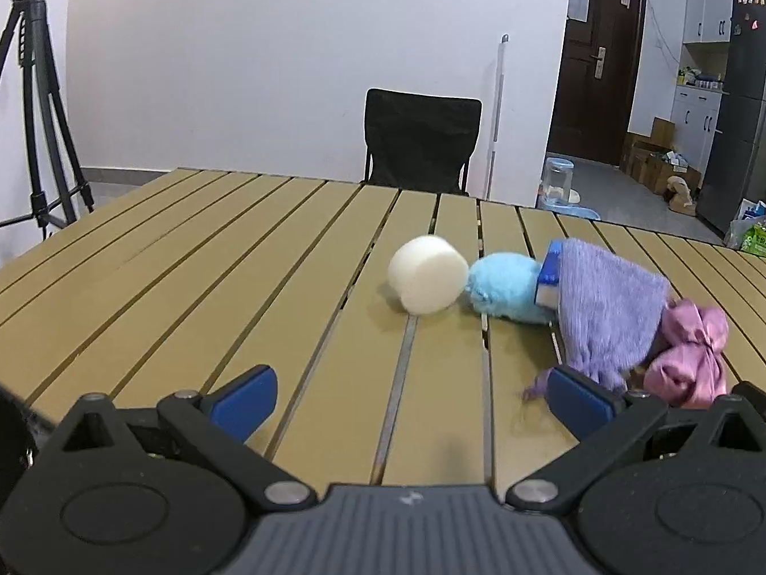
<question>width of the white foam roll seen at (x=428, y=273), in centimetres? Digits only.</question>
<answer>6.0</answer>
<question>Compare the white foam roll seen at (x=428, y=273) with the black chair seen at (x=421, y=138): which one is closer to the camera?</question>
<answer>white foam roll</answer>
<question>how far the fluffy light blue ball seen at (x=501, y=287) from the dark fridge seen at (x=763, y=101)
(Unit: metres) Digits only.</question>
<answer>2.738</answer>
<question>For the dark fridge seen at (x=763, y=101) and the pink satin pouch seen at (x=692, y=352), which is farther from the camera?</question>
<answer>dark fridge</answer>
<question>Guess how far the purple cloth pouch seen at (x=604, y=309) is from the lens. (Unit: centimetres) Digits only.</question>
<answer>26.3</answer>
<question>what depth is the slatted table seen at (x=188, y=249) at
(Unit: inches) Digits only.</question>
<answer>16.0</answer>
